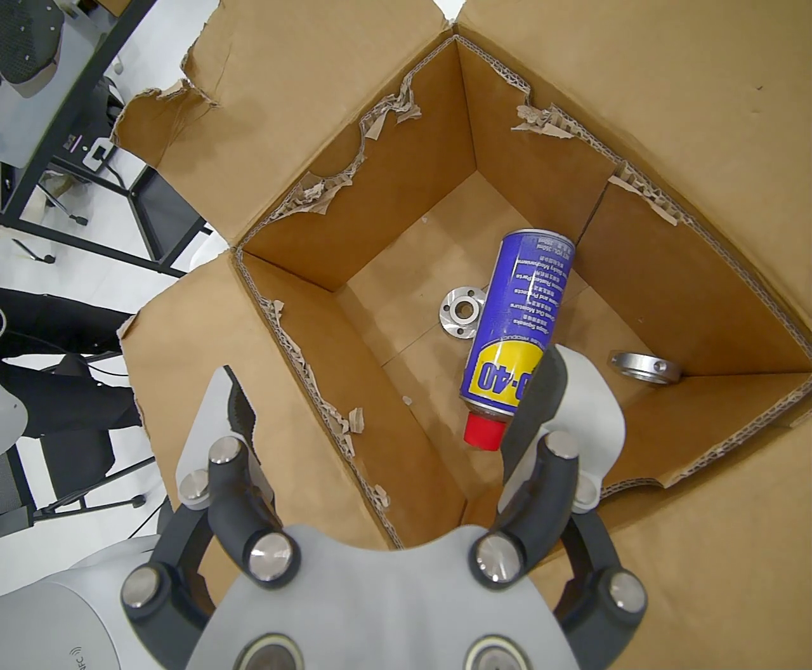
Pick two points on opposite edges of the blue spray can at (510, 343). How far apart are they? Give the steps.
Actual size ≈ 19.8 cm
Edges: (480, 448), (544, 230)
Apparent size = √((544 - 480)² + (448 - 230)²) = 227 px
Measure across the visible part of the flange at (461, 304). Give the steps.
Actual size ≈ 5.6 cm
Edges: (452, 336), (467, 286)
Apparent size = √((467 - 452)² + (336 - 286)²) = 52 px
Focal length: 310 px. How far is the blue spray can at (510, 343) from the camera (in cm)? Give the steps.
Depth = focal length · actual size / apparent size = 310 · 19.8 / 227 = 27.0 cm
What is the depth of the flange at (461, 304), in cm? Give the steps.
Depth = focal length · actual size / apparent size = 310 · 5.6 / 52 = 33.4 cm
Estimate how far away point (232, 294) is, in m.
0.236
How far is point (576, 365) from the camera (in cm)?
9.0
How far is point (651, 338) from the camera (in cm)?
25.8
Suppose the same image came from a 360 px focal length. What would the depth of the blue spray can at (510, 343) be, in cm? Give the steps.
Depth = focal length · actual size / apparent size = 360 · 19.8 / 227 = 31.4 cm
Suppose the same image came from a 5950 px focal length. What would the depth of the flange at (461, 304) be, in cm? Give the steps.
Depth = focal length · actual size / apparent size = 5950 · 5.6 / 52 = 640.8 cm
